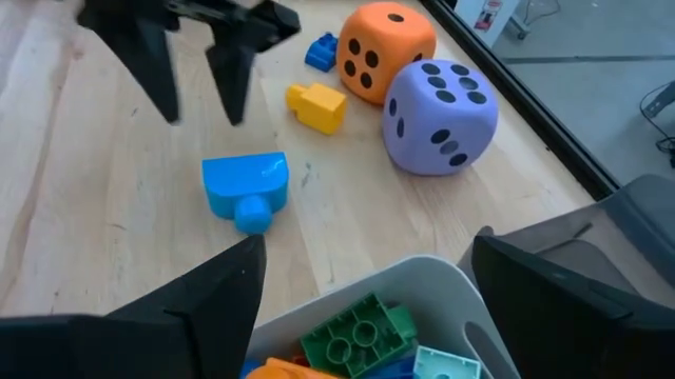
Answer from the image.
If I'm looking into the lens and want the orange block seen at [387, 35] moved next to the sky-blue plastic block seen at [247, 178], do I move it to my right or left?
Right.
Which of the two gets the smaller horizontal pixel coordinate, the orange block seen at [387, 35] or the sky-blue plastic block seen at [247, 178]?
The sky-blue plastic block.
